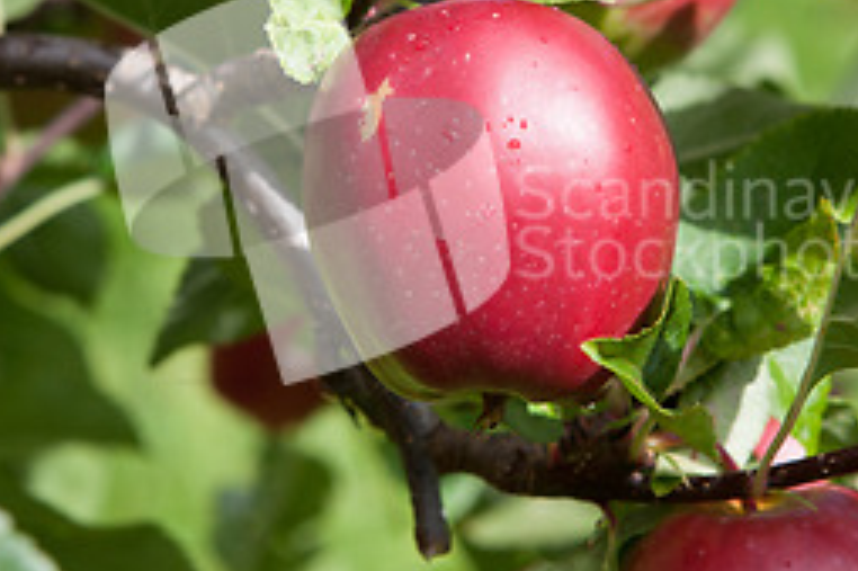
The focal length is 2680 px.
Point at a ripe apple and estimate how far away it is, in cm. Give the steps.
Pixel: (488, 197)
Opposite edges: (461, 1), (518, 393)
Span in the image = sqrt((518 - 461)**2 + (393 - 1)**2) = 396 px
True span ~ 6.9 cm
Distance = focal length * true span / span in the image = 2680 * 6.9 / 396 = 46.7 cm
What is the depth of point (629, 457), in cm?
51.2
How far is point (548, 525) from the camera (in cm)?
67.2
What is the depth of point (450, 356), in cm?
46.9
